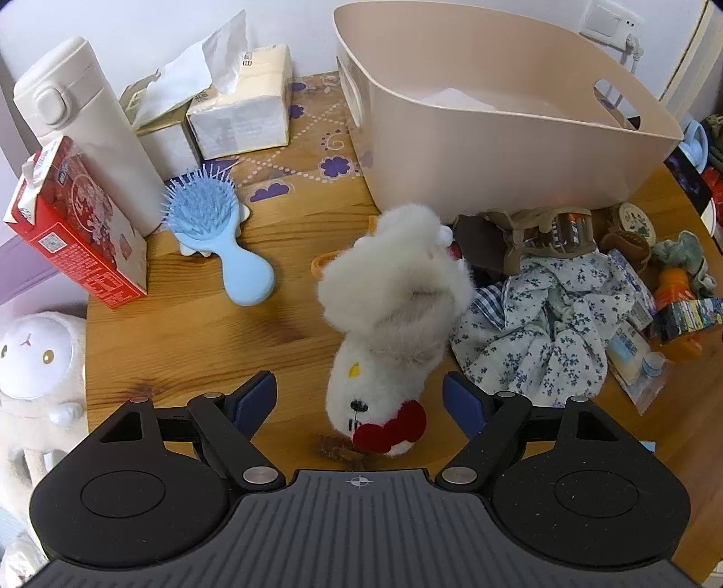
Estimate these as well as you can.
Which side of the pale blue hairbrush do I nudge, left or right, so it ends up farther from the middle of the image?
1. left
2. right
2. right
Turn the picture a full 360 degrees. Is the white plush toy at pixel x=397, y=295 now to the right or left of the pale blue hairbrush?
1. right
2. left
1. right
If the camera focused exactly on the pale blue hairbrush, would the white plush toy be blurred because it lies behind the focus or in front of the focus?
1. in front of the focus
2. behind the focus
1. in front of the focus
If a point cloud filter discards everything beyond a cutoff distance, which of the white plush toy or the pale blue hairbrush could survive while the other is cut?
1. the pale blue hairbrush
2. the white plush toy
2. the white plush toy
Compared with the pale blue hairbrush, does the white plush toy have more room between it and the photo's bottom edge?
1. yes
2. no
2. no
